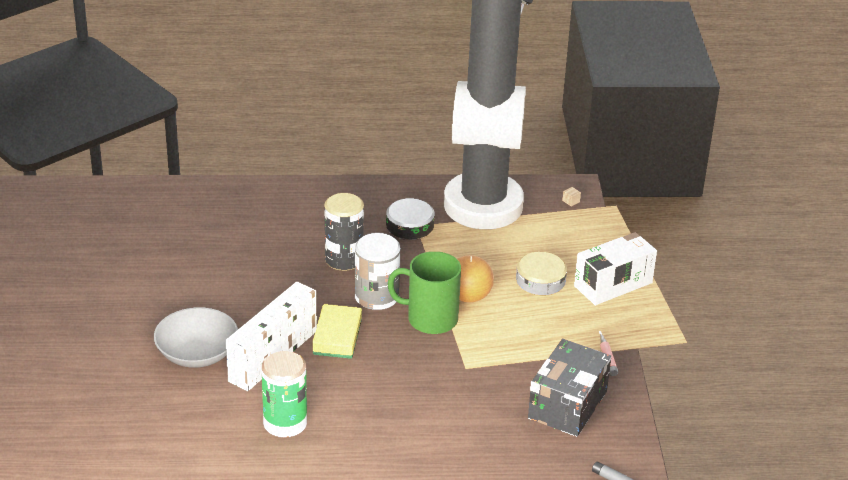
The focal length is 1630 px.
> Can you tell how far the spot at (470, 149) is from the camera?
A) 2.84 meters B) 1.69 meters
A) 2.84 meters
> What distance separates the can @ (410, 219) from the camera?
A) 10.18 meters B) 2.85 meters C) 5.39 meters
B) 2.85 meters
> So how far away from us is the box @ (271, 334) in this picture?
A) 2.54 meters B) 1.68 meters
A) 2.54 meters
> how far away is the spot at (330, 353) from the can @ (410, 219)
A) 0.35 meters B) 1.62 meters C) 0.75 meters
A) 0.35 meters
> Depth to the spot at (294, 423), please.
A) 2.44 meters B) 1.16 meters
A) 2.44 meters
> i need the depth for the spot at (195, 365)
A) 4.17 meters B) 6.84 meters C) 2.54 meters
C) 2.54 meters
